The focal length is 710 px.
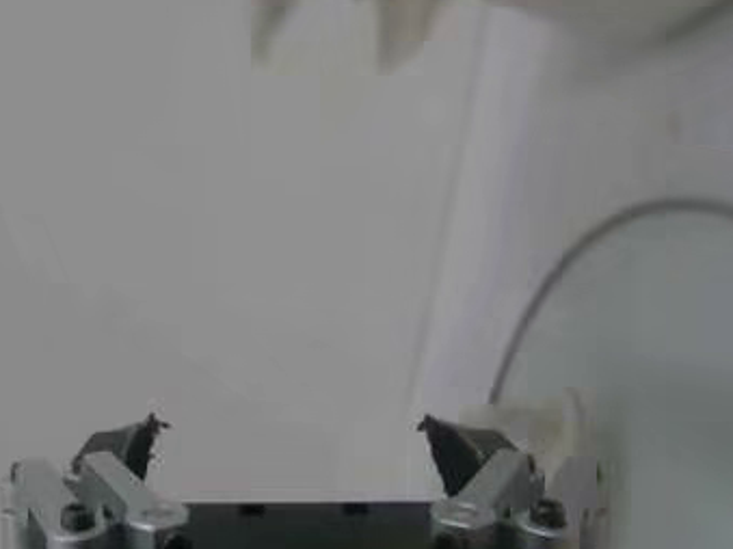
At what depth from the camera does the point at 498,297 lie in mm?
504

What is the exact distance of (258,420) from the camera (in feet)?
1.946

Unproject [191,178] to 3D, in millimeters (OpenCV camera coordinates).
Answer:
(-145, -79, 571)

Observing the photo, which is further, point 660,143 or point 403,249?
point 403,249

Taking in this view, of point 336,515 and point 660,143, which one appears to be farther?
point 660,143

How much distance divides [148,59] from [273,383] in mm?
288

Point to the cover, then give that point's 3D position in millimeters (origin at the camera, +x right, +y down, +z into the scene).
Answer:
(705,431), at (128, 60, 295)

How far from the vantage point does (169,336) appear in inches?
22.42

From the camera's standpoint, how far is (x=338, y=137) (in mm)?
604

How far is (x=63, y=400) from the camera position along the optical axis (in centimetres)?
54.7

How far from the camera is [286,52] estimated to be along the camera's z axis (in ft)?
1.944

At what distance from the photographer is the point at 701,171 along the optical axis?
324 millimetres

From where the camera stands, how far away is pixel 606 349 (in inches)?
14.47

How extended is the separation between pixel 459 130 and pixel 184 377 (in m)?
0.317

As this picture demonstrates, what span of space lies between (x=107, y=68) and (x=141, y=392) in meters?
0.266

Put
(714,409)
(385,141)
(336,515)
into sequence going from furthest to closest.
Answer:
(385,141) → (714,409) → (336,515)

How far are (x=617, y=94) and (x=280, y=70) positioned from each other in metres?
0.286

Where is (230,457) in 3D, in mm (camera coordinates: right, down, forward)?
(-115, 153, 586)
